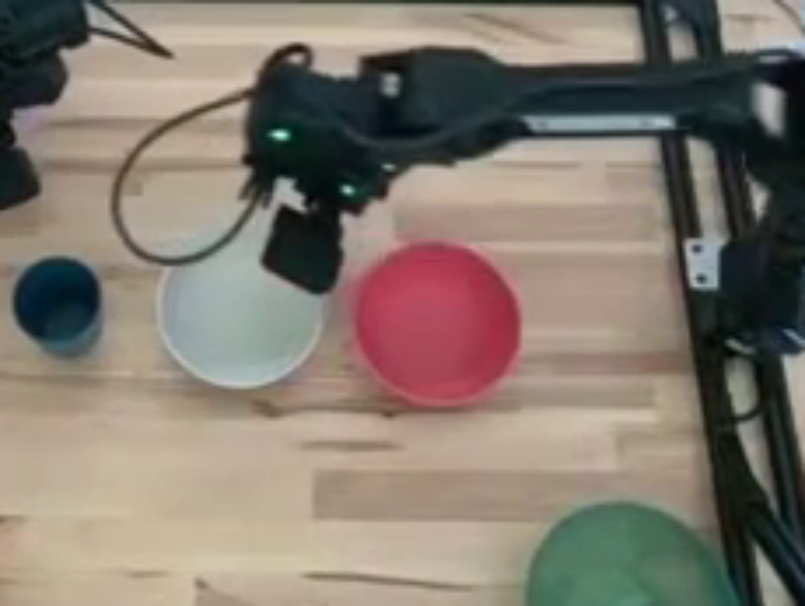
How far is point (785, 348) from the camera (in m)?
0.944
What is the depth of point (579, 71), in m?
0.722
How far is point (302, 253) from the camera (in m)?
0.870
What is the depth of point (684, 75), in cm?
69.2
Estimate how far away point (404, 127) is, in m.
0.745
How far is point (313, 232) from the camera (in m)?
0.879
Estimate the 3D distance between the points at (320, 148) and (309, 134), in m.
0.017
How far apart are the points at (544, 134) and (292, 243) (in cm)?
22.2
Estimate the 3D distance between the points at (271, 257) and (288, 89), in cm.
15.6
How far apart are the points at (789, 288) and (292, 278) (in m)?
0.395
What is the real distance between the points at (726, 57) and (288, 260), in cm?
34.6
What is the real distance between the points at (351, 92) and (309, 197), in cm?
14.0
